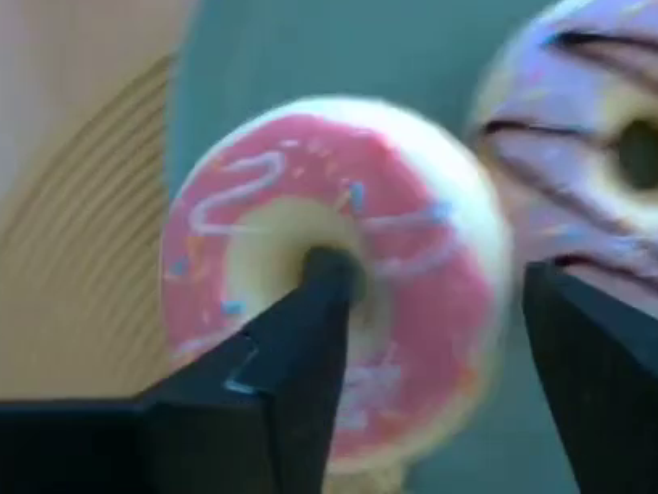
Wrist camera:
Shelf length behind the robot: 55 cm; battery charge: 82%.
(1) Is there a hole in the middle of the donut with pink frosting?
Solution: Yes, it has a hole in the middle.
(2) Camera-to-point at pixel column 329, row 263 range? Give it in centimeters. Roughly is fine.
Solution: 11
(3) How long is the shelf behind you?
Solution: 55 cm
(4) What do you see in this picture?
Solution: I see my dark gripper in front of a pink-frosted donut with white icing and sprinkles, with a pale purple donut with dark stripes beside it on a teal surface, and a tan ridged surface to the left.
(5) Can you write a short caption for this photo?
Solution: A gripper reaches over frosted donuts with sprinkles.
